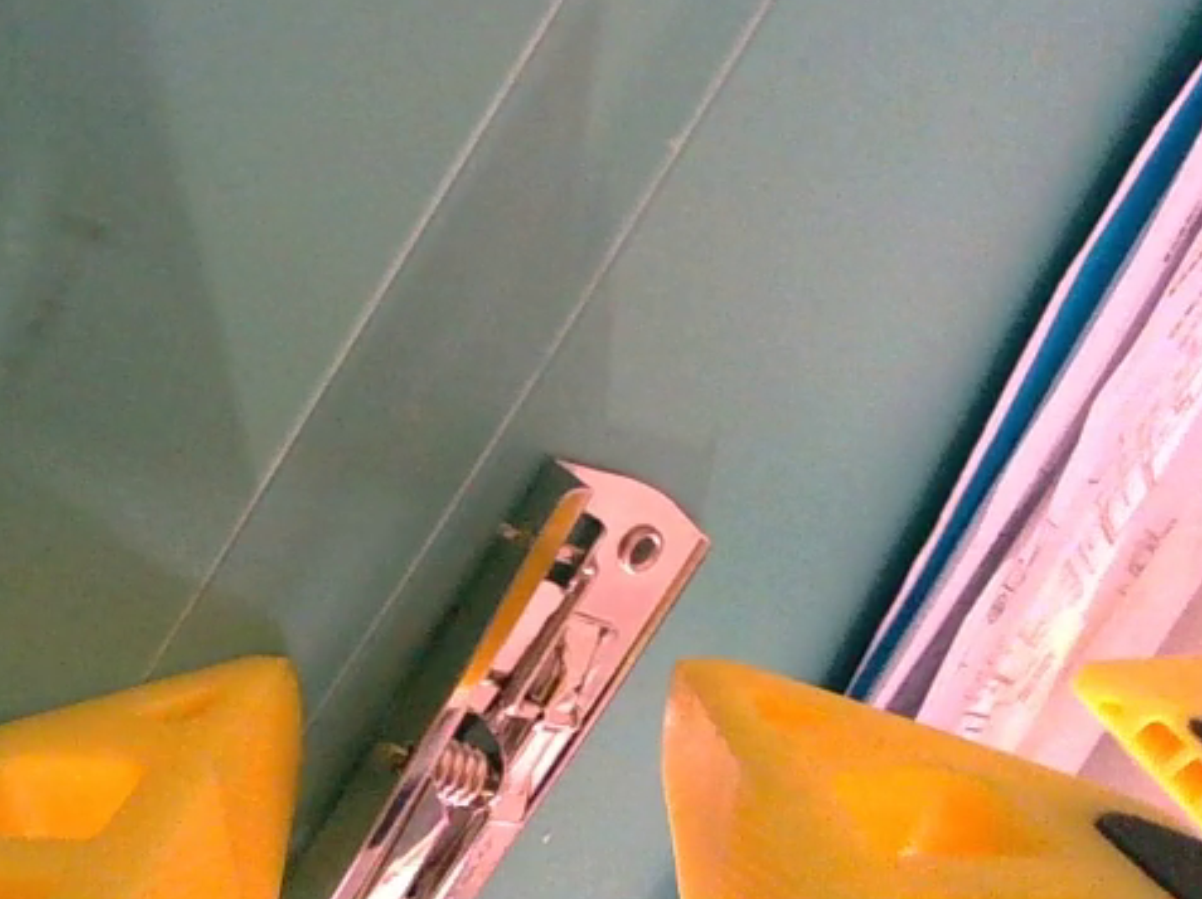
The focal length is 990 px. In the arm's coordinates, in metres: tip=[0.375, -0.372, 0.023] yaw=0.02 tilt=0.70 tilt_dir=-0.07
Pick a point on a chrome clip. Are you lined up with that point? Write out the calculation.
Chrome clip: at (588, 567)
Going straight down, the gripper lands at: (452, 679)
Gap right in the image ≈ 0.017 m
Gap up in the image ≈ 0.006 m
Image right, in the arm's axes = (cos(yaw), sin(yaw)) = (cos(0.02), sin(0.02)) = (1.000, 0.020)
Image up, in the arm's axes = (-sin(yaw), cos(yaw)) = (-0.020, 1.000)
Move = gap right × image right + gap up × image up = 0.017 × (1.000, 0.020) + 0.006 × (-0.020, 1.000) = (0.017, 0.006) m
New position = tip + move = (0.375, -0.372) + (0.017, 0.006) = (0.392, -0.366) m
Distance to move = √(0.017² + 0.006²) = 0.018 m
Lined up (within 0.02 m)? 0.018 < 0.02, so yes
